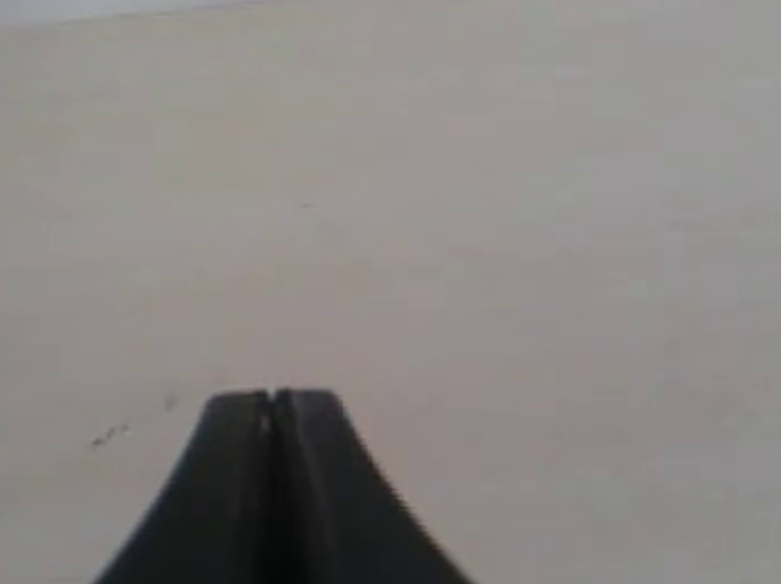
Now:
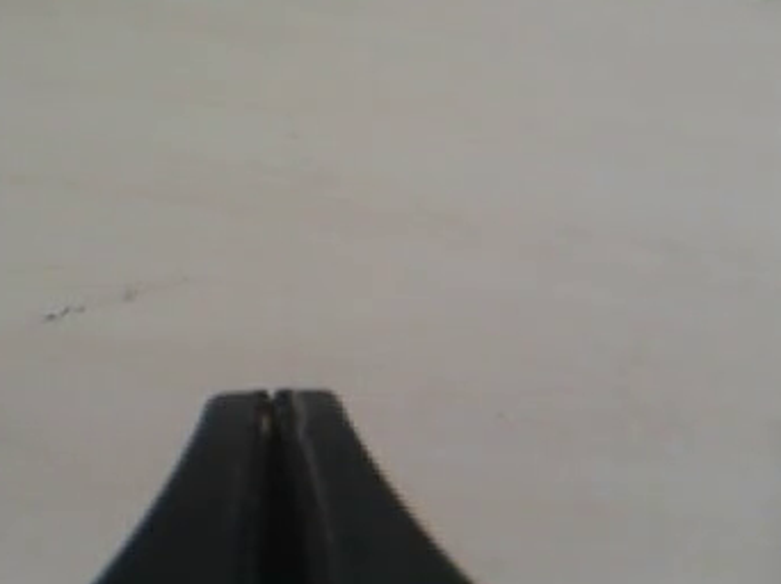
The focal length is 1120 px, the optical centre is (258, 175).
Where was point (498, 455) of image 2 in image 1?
[560, 478]
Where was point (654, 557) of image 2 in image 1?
[736, 547]
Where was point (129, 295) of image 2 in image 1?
[167, 402]
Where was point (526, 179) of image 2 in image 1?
[537, 193]
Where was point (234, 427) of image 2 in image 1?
on the gripper
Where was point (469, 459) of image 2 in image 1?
[531, 489]
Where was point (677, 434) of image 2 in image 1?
[736, 415]
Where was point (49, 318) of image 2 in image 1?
[94, 443]
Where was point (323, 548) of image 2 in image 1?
on the gripper
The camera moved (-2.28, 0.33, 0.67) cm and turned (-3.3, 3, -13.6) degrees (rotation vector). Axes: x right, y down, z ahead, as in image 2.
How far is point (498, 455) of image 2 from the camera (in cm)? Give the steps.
In image 1: (560, 478)
Lens distortion: small
Corrected for the turn = (560, 478) rotated by (3.3, -3, 13.6) degrees = (425, 461)
Parallax in x = 425 − 498 = -73 px
Pixels from centre = 425 − 258 = 167 px
Depth = (focal length × move right − pixels from centre × move ahead) / parallax = (1120 × (-2.28) − 167 × 0.67) / (-73) = (-2553.6 − 111.89) / (-73) = -2665.49 / (-73) = 36.5 cm
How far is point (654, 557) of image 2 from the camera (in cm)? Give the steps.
In image 1: (736, 547)
Lens distortion: small
Corrected for the turn = (736, 547) rotated by (3.3, -3, 13.6) degrees = (571, 562)
Parallax in x = 571 − 654 = -83 px
Pixels from centre = 571 − 258 = 313 px
Depth = (focal length × move right − pixels from centre × move ahead) / parallax = (1120 × (-2.28) − 313 × 0.67) / (-83) = (-2553.6 − 209.71) / (-83) = -2763.31 / (-83) = 33.3 cm
